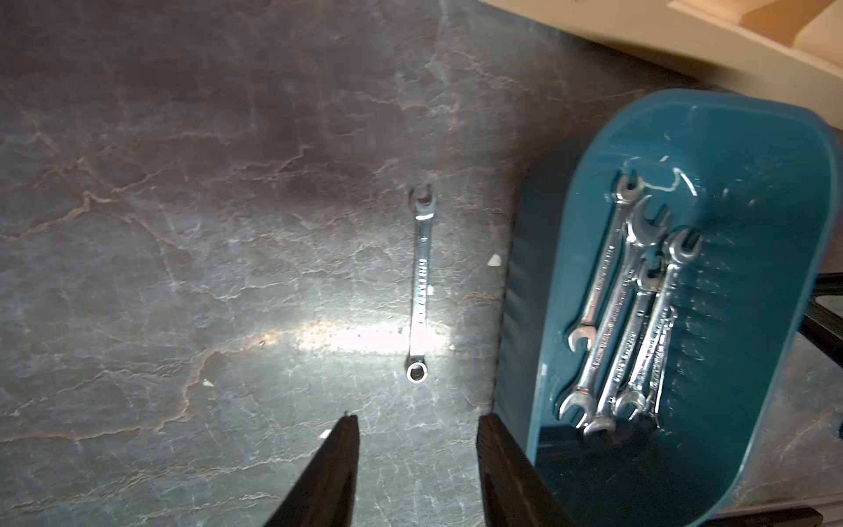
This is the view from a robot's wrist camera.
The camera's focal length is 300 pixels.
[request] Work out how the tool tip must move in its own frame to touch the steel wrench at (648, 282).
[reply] 17.1 centimeters to the right / 2.5 centimeters down / 12.7 centimeters forward.
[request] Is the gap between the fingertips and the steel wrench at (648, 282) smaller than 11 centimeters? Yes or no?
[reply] No.
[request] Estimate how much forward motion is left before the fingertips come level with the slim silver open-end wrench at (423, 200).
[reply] 11.3 centimeters.
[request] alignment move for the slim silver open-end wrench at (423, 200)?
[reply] 0.2 centimeters to the right / 3.8 centimeters up.
